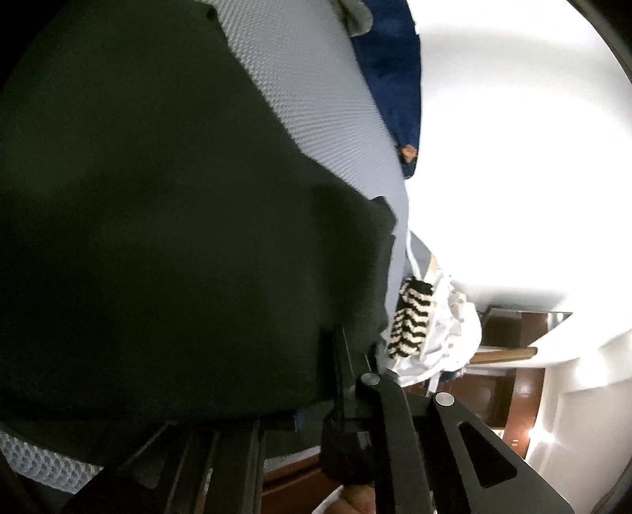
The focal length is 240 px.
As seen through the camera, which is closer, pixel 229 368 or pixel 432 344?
pixel 229 368

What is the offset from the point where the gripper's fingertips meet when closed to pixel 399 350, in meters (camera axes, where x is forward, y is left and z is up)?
(0.544, -0.247, -0.215)

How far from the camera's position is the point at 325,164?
23.3 centimetres

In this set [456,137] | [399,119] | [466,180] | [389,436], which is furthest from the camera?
[466,180]

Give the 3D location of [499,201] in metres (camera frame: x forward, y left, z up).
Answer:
(0.560, -0.548, 0.197)

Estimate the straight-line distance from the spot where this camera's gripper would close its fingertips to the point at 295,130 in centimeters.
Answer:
16.5

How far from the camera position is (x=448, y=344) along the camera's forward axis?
37.45 inches

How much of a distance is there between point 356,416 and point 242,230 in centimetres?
8.9

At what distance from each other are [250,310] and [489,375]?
15.085 ft

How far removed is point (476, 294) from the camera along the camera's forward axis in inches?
41.71

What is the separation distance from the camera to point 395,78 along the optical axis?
0.314 m

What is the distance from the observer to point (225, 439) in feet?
0.185

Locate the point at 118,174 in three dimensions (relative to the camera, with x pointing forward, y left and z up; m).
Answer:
(0.064, 0.076, 0.035)

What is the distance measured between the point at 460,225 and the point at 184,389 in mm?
858

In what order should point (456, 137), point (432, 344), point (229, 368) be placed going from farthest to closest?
point (432, 344) → point (456, 137) → point (229, 368)

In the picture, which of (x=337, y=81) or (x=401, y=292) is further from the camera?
(x=401, y=292)

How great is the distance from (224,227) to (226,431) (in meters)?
0.081

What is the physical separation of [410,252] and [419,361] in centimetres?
45.4

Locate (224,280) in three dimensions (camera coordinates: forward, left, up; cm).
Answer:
(9.3, 3.8, -0.6)

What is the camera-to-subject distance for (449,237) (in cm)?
78.9

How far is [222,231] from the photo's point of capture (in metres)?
0.098

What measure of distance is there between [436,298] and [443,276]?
4.12 inches

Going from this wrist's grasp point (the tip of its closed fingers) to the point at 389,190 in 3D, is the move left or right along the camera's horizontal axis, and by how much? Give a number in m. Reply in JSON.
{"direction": "right", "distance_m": 0.141}

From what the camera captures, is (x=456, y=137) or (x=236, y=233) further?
(x=456, y=137)

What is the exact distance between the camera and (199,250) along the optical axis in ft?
0.291

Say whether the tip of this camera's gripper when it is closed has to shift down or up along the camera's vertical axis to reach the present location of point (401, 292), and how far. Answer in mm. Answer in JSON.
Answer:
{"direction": "down", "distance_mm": 45}

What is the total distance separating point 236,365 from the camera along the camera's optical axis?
8.3 centimetres
